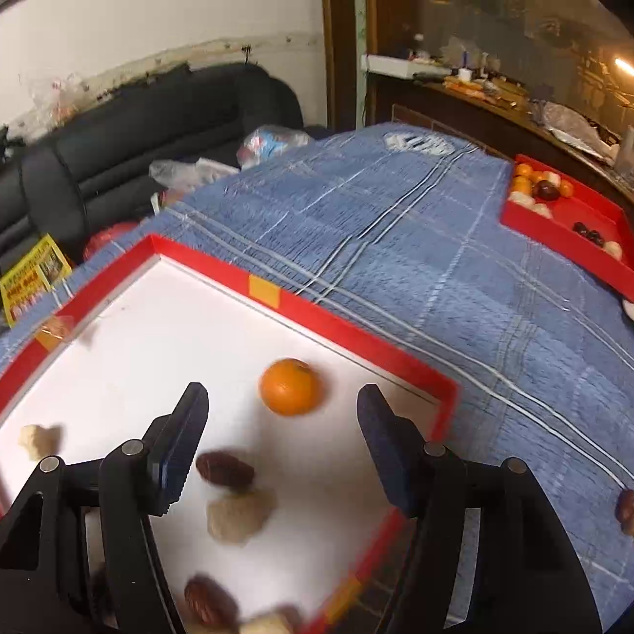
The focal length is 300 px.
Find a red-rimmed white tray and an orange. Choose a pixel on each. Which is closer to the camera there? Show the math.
Red-rimmed white tray: at (334, 327), depth ~ 17.8 cm
Orange: at (290, 393), depth ~ 14.8 cm
Compare the depths: 14.8 < 17.8
Closer to the camera: orange
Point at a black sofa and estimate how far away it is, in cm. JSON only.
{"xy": [115, 142], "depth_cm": 75.7}
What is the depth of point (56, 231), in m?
0.756
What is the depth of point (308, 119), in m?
1.198
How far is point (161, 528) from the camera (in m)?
0.124
